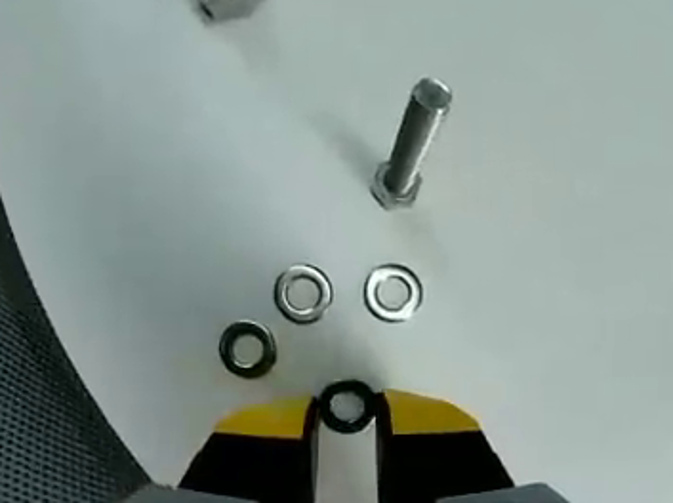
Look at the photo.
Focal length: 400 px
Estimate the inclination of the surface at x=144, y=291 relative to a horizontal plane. 0°
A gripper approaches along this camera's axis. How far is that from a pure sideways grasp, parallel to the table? 80°
